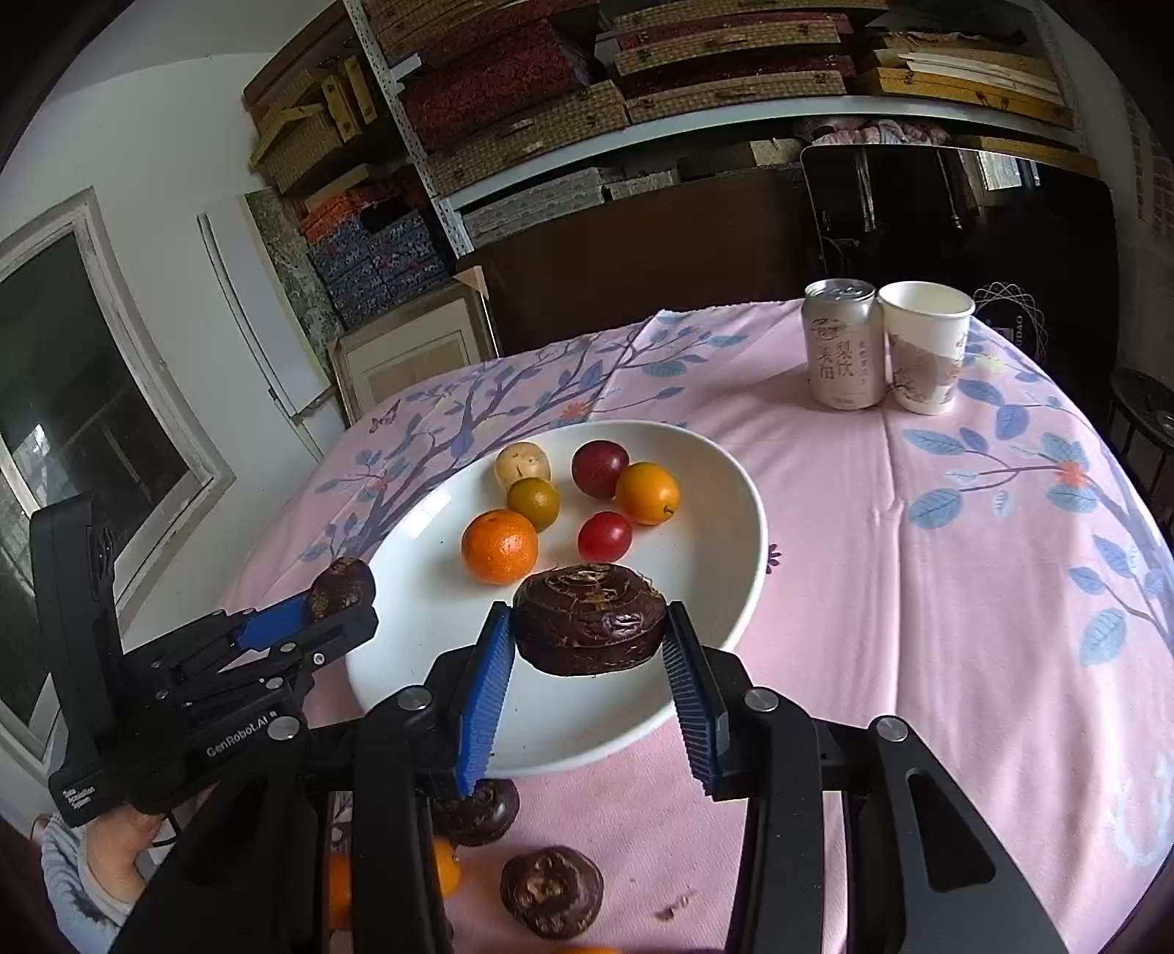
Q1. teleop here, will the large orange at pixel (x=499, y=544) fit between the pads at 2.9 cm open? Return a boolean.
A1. False

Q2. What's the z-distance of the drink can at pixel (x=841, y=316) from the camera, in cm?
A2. It's 25.7 cm away.

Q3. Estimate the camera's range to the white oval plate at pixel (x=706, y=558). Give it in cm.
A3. Around 23.8 cm.

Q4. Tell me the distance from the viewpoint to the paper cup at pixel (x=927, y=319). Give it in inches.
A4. About 8.4 in.

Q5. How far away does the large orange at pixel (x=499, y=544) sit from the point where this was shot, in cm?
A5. About 25.5 cm.

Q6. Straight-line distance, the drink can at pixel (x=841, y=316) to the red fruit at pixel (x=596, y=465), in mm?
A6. The distance is about 201 mm.

